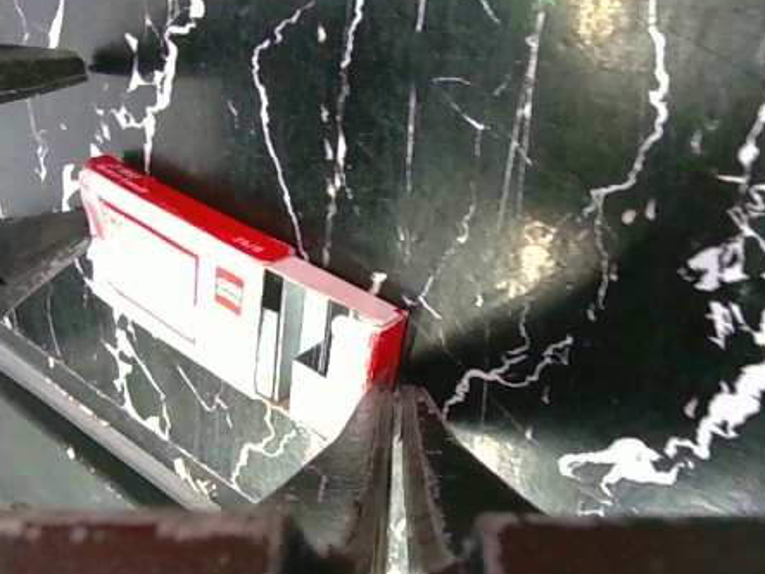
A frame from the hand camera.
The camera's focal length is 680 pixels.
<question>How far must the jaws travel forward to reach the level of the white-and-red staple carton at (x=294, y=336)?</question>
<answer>0.6 inches</answer>
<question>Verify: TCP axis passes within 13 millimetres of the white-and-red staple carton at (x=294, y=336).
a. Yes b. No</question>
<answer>b</answer>
